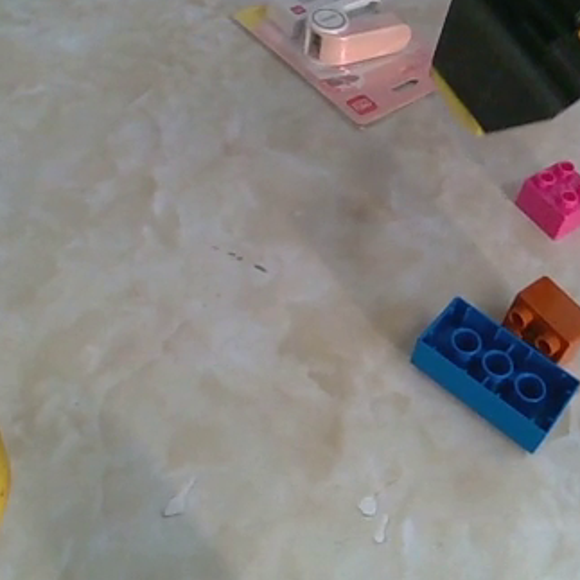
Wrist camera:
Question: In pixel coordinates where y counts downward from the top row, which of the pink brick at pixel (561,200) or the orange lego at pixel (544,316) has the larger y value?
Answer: the orange lego

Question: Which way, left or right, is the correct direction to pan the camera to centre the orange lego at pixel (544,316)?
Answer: right

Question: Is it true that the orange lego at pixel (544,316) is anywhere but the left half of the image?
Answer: yes

